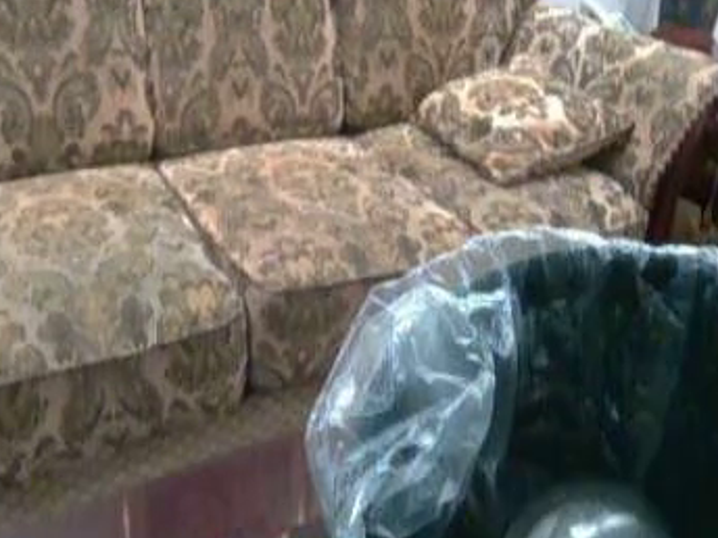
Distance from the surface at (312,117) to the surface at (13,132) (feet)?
2.4
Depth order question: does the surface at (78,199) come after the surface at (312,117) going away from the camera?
No
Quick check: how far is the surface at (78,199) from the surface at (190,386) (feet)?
1.5
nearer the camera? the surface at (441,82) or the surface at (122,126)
surface at (122,126)
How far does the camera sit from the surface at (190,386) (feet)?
3.8
